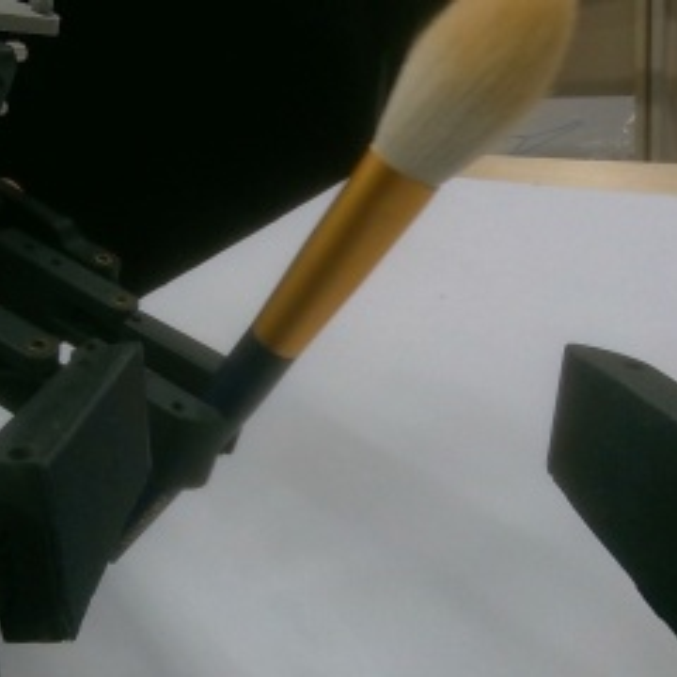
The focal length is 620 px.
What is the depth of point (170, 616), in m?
0.246
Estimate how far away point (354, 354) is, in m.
0.360
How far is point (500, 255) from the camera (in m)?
0.406
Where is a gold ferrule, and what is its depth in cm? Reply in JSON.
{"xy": [373, 210], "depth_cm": 11.0}
